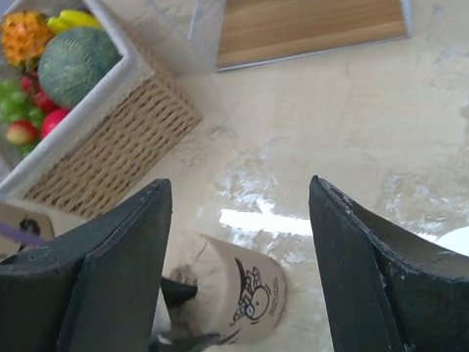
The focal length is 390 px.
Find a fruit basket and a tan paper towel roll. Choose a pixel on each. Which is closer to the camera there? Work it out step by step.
Fruit basket: pixel (132, 117), depth ≈ 53.4 cm
Tan paper towel roll: pixel (237, 305), depth ≈ 37.0 cm
Compare the depths: 37.0 < 53.4
Closer to the camera: tan paper towel roll
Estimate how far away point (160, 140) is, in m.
0.592
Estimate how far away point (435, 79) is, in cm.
46.8
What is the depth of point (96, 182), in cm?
57.2
